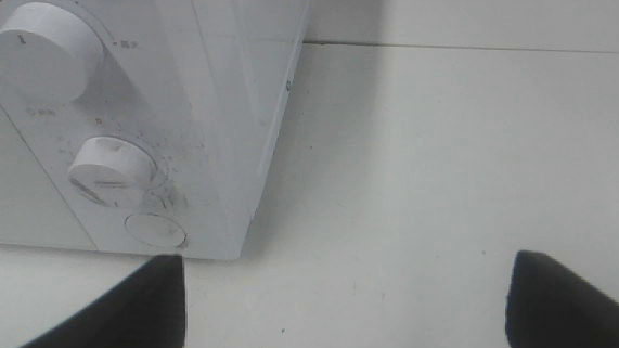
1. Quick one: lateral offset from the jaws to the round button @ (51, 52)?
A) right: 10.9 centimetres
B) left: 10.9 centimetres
B
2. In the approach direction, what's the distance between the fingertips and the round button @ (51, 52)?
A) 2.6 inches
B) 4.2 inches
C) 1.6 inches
B
